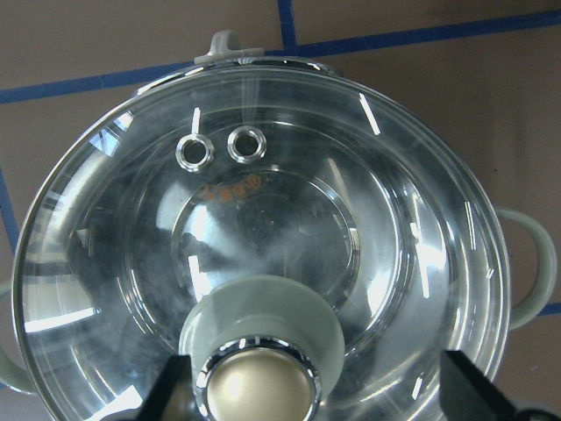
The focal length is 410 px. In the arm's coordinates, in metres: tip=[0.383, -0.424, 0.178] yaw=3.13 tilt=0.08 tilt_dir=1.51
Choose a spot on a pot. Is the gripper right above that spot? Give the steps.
Pot: at (353, 260)
Where the gripper would land: (313, 360)
Gap right in the picture ≈ 0.031 m
Gap up in the picture ≈ 0.012 m
Picture right, in the arm's axes = (cos(yaw), sin(yaw)) = (cos(3.13), sin(3.13)) = (-1.000, 0.012)
Picture up, in the arm's axes = (-sin(yaw), cos(yaw)) = (-0.012, -1.000)
Move = gap right × picture right + gap up × picture up = 0.031 × (-1.000, 0.012) + 0.012 × (-0.012, -1.000) = (-0.031, -0.012) m
Target = tip + move = (0.383, -0.424) + (-0.031, -0.012) = (0.352, -0.436) m
Length of the move = √((-0.031)² + (-0.012)²) = 0.033 m
Lined up (within 0.02 m)? 0.033 ≥ 0.02, so no
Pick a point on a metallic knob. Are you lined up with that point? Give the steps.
Metallic knob: at (259, 385)
Where the gripper would land: (313, 360)
Gap right in the picture ≈ -0.020 m
Gap up in the picture ≈ 0.002 m
Picture right, in the arm's axes = (cos(yaw), sin(yaw)) = (cos(3.13), sin(3.13)) = (-1.000, 0.012)
Picture up, in the arm's axes = (-sin(yaw), cos(yaw)) = (-0.012, -1.000)
Move = gap right × picture right + gap up × picture up = -0.020 × (-1.000, 0.012) + 0.002 × (-0.012, -1.000) = (0.020, -0.002) m
Target = tip + move = (0.383, -0.424) + (0.020, -0.002) = (0.403, -0.426) m
Length of the move = √(0.020² + (-0.002)²) = 0.02010 m
Lined up (within 0.02 m)? 0.02010 ≥ 0.02, so no
